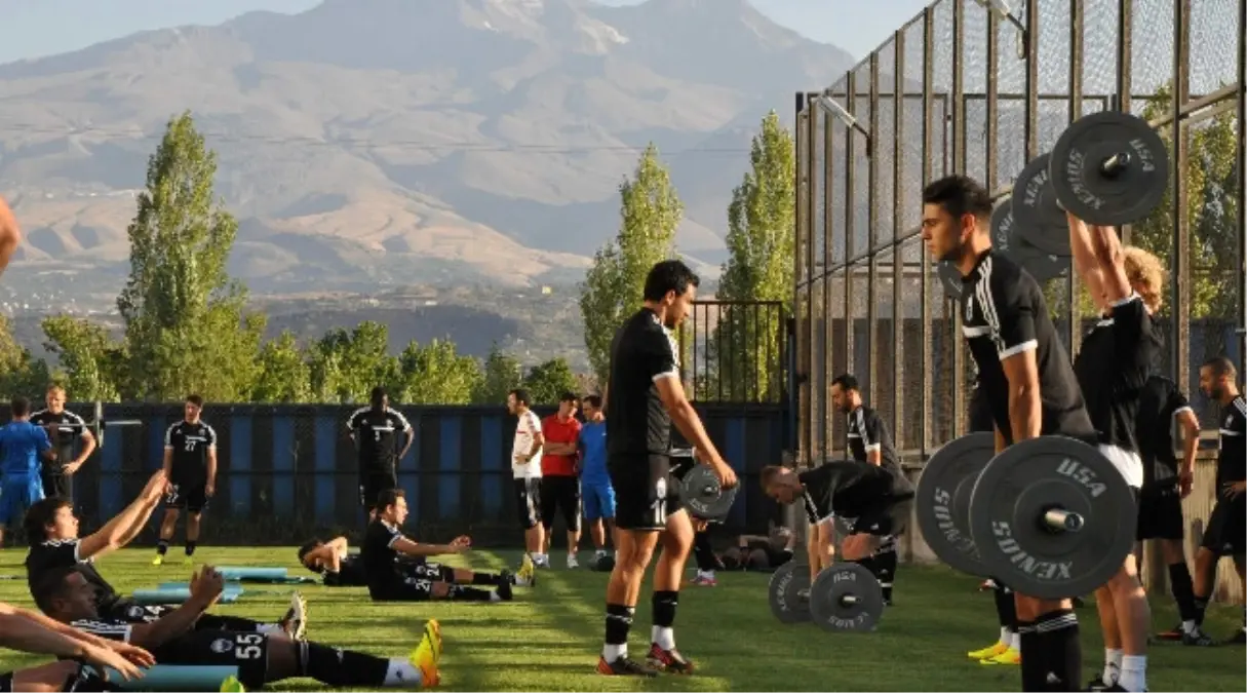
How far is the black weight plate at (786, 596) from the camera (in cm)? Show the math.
Edges: (791, 560), (791, 624)
Physical size ≈ 39.3 cm
Size in the image = 624 - 560 = 64 px
Focal length ≈ 2450 px
Distance = focal length * physical size / size in the image = 2450 * 39.3 / 64 = 1504.5 cm
